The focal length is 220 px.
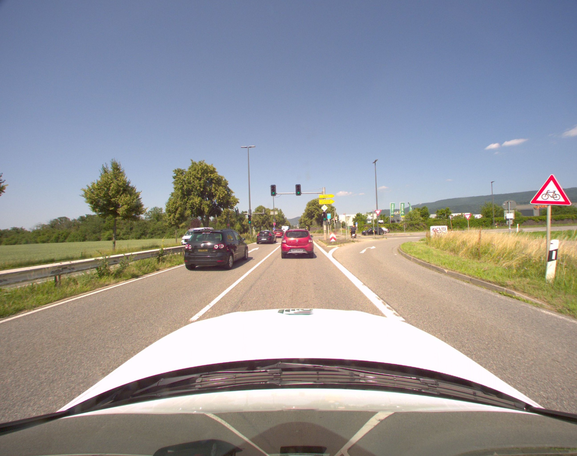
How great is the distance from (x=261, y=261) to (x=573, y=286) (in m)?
9.42

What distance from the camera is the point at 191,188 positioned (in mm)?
44100

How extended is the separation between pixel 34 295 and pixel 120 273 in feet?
6.37

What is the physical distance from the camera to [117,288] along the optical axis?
5.84m

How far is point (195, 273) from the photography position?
24.9 feet

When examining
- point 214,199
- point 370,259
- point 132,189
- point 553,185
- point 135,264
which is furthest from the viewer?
point 214,199

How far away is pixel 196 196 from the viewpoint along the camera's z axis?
43.5 metres

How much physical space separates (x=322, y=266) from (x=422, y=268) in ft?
12.1

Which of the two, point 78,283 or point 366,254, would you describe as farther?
point 366,254

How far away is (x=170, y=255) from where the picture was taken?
37.7ft

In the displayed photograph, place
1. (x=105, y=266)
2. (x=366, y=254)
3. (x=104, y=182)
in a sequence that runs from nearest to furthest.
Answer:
(x=105, y=266) < (x=366, y=254) < (x=104, y=182)

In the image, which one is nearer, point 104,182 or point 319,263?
point 319,263

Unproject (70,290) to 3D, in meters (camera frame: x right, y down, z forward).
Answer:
(-5.41, 1.53, 5.26)

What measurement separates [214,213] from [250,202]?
26674 mm

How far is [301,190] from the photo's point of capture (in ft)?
89.7

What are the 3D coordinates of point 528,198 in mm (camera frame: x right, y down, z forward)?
(6089, -720, 5578)

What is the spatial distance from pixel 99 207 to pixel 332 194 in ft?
85.2

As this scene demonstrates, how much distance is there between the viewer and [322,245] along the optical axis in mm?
20187

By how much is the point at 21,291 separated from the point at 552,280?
12098mm

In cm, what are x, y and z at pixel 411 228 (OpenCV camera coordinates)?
(2844, 44, 5140)

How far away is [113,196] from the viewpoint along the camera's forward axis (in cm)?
2336

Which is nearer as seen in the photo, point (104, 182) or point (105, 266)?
point (105, 266)

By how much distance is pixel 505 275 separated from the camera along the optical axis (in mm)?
5683
